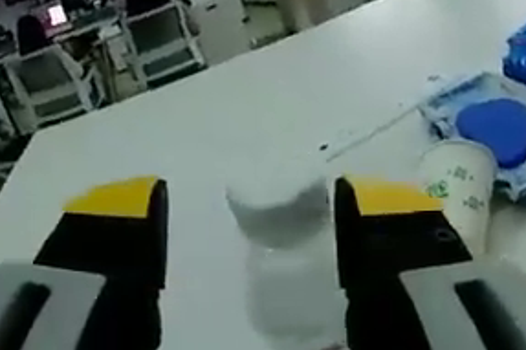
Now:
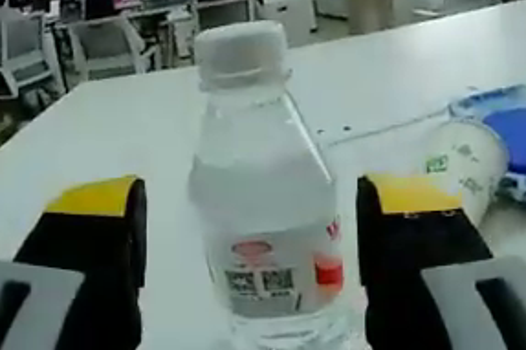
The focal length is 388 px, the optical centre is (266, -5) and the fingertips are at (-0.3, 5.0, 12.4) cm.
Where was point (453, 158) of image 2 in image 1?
[452, 182]
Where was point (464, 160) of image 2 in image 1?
[462, 182]
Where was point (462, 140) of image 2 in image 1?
[455, 161]
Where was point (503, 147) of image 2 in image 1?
[490, 155]
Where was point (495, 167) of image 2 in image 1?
[488, 177]
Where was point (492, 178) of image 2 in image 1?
[487, 189]
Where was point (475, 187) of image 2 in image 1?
[476, 204]
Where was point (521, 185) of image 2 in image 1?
[514, 186]
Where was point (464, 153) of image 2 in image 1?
[460, 175]
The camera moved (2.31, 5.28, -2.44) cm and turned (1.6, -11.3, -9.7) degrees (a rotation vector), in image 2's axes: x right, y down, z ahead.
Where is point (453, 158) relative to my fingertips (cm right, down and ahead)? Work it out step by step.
Match in image 1: (452, 182)
Lens distortion: too large to triangulate
Estimated depth ≈ 22.2 cm
Right of the camera ≈ 12.6 cm
Down from the camera ≈ 10.9 cm
Offset = (right, down, depth) - fingertips = (12.6, 10.9, 22.2) - (-0.3, 5.0, 12.4) = (12.9, 5.9, 9.8) cm
Is that point where the fingertips would close? no
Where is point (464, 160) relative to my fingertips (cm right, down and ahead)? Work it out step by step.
Match in image 1: (462, 182)
Lens distortion: too large to triangulate
Estimated depth ≈ 21.9 cm
Right of the camera ≈ 13.3 cm
Down from the camera ≈ 11.0 cm
Offset = (right, down, depth) - fingertips = (13.3, 11.0, 21.9) - (-0.3, 5.0, 12.4) = (13.6, 6.0, 9.5) cm
Is that point where the fingertips would close? no
